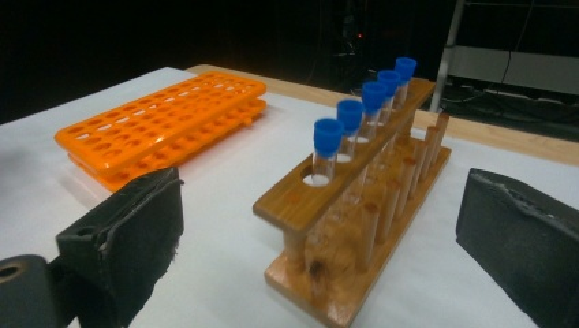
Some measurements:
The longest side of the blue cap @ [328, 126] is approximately 2 centimetres.
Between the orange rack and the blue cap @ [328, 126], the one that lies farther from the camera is the orange rack.
